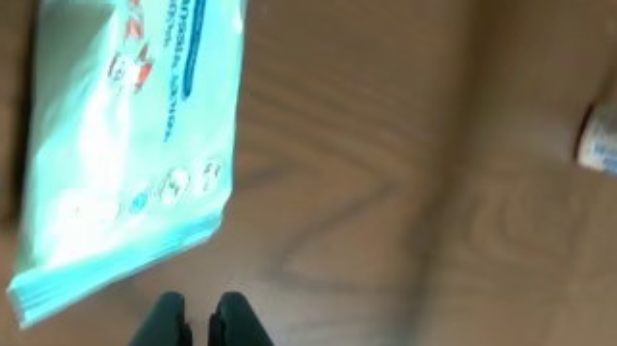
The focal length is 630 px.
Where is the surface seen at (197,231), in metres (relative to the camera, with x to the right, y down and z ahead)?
(-0.036, 0.019, 0.201)

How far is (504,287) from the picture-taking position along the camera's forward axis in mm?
647

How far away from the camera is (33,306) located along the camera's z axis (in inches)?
6.31

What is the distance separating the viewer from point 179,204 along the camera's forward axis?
186 millimetres

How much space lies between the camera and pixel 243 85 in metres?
0.231

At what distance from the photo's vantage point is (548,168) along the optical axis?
2.105 ft

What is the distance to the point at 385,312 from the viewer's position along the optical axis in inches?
16.72

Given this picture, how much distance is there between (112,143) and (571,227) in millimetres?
752

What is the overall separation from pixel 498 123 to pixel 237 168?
294 millimetres

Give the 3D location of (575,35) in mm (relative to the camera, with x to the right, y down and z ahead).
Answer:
(226, -120, 576)

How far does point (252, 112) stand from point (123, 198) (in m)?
0.087

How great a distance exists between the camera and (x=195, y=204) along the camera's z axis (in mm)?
193

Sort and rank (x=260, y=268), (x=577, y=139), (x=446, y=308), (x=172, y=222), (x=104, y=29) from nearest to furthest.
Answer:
(x=104, y=29) < (x=172, y=222) < (x=260, y=268) < (x=446, y=308) < (x=577, y=139)

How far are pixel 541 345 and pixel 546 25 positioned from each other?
0.510 metres

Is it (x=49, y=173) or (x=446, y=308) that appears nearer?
(x=49, y=173)

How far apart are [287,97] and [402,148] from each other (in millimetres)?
125

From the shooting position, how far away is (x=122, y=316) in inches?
8.66

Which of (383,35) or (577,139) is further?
(577,139)

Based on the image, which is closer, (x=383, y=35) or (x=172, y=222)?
(x=172, y=222)

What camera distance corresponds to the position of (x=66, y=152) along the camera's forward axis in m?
0.146

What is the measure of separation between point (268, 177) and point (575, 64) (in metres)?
0.436

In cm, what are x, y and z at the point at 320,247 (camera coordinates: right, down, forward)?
(0.4, 3.6, 32.2)

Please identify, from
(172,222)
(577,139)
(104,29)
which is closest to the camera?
(104,29)
